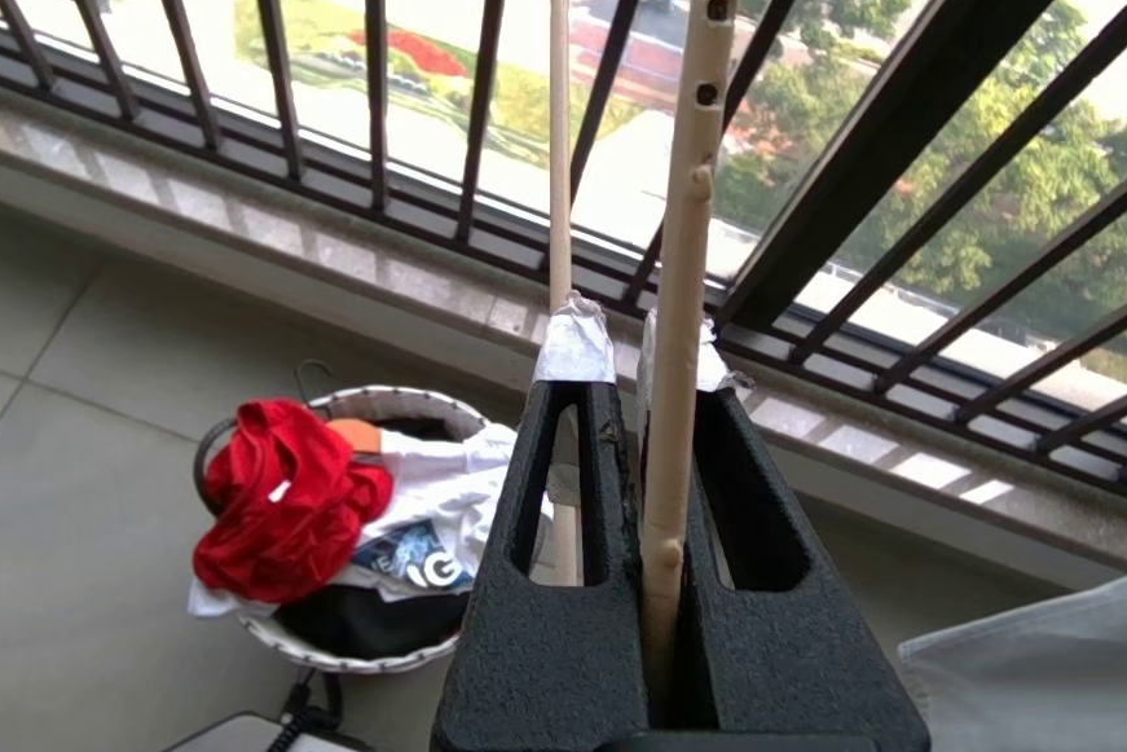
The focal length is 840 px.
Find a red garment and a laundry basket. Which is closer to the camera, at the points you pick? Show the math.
Red garment: pixel (276, 548), depth ≈ 90.9 cm
Laundry basket: pixel (386, 405), depth ≈ 110.0 cm
Compare the depths: 90.9 < 110.0
Closer to the camera: red garment
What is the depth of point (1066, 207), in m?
0.862
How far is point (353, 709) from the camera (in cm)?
122.6
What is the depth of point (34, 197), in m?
1.316
